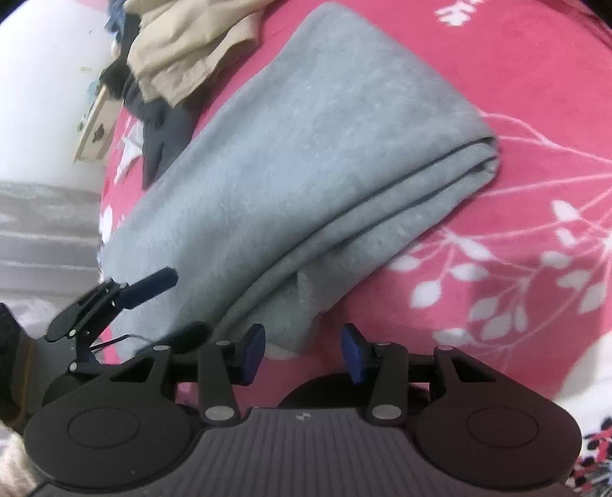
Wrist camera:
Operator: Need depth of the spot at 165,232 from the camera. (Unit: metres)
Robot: Along the camera's viewing axis, the spot at 165,232 is 0.296 m out.
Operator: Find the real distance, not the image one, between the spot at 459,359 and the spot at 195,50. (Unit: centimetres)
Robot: The actual distance between the spot at 459,359 and the spot at 195,50 is close to 42.6 cm.
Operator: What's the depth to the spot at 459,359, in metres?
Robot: The distance from the camera to the spot at 459,359 is 0.083 m.
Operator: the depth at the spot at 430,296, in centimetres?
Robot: In this image, the depth of the spot at 430,296 is roughly 16.5 cm.
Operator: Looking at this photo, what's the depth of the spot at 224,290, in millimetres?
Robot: Along the camera's viewing axis, the spot at 224,290 is 210 mm out.
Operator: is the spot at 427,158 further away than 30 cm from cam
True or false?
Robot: False.
